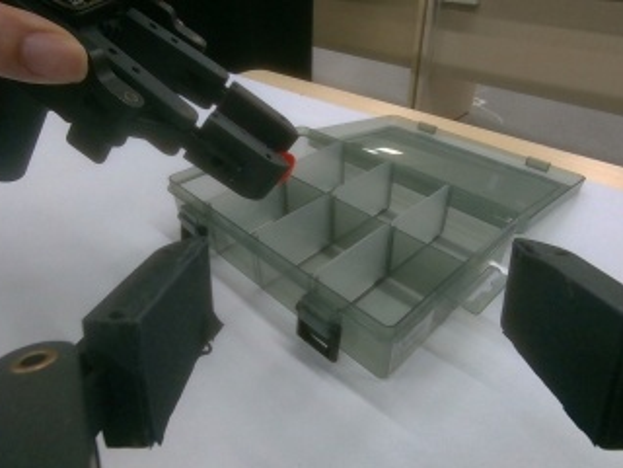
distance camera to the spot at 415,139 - 17 inches.
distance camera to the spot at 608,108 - 55 inches.
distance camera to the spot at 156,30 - 7 inches.
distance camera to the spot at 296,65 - 57 inches.
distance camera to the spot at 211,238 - 11 inches.
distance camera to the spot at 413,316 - 8 inches.
